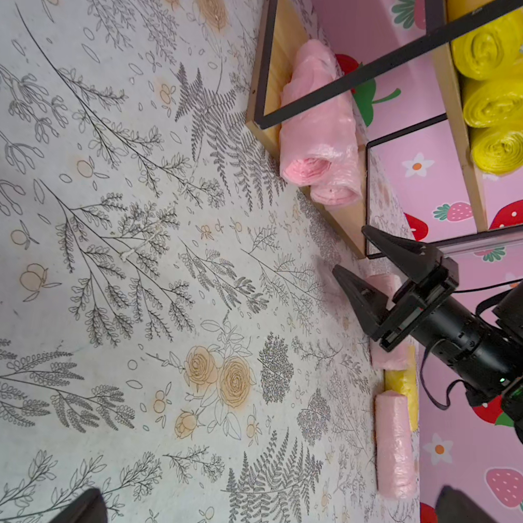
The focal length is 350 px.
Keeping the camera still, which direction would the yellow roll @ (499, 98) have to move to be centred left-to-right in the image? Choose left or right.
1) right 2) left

2

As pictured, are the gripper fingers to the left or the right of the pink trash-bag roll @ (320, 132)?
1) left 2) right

1

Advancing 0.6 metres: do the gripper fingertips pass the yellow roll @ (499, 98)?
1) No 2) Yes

2

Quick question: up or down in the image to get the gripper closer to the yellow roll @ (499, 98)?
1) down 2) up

2

